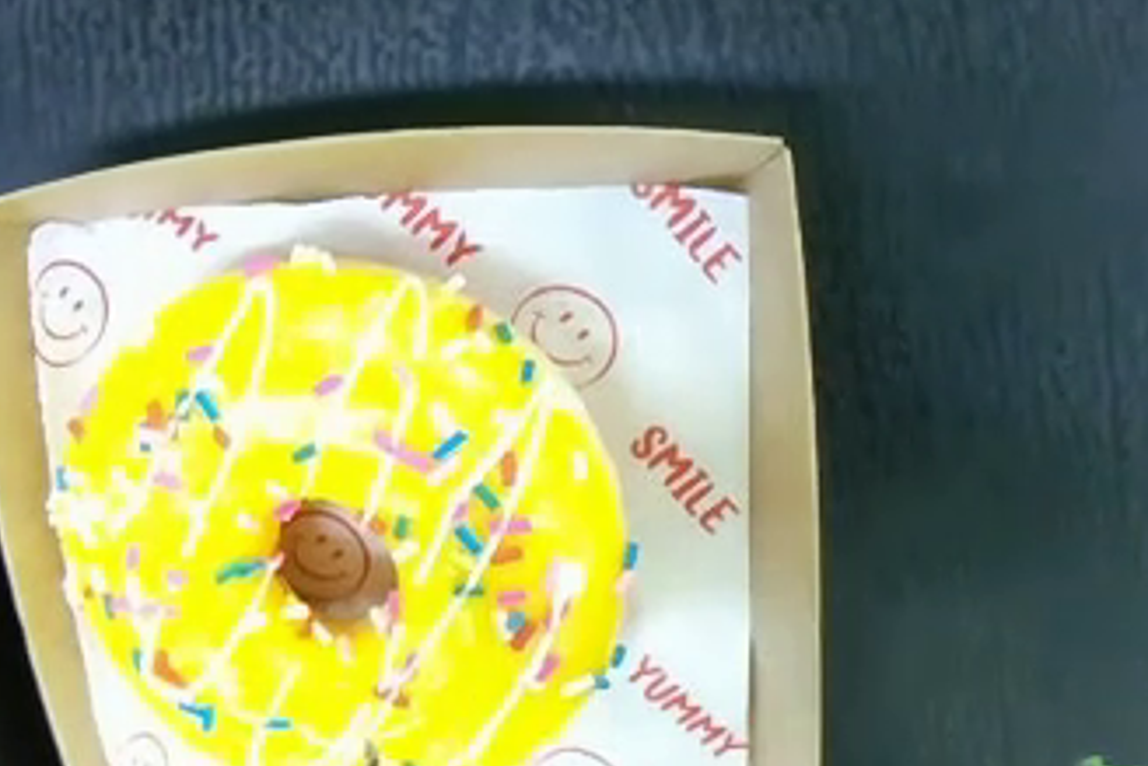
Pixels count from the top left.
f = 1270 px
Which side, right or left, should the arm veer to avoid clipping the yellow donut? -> right
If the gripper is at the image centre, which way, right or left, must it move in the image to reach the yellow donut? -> left
